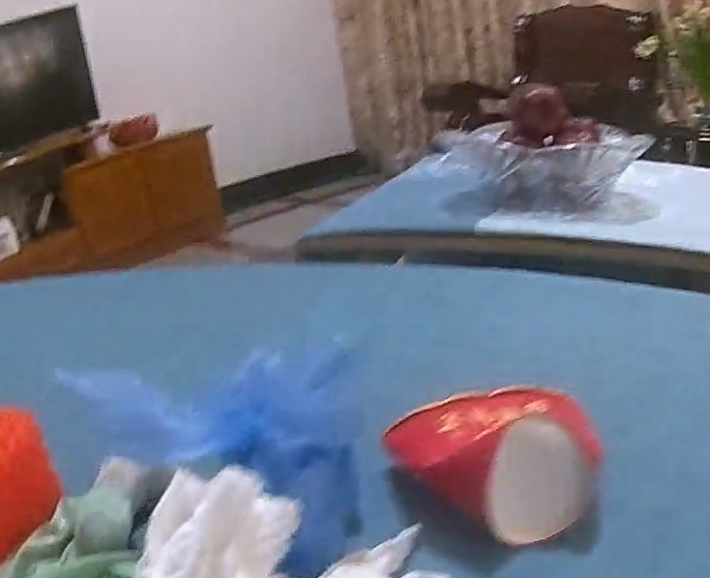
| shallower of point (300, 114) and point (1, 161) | Point (1, 161) |
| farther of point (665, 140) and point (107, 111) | Point (107, 111) |
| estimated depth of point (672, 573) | 0.18 m |
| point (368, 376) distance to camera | 0.36 m |
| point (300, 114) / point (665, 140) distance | 2.37 m |
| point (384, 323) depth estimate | 0.43 m |
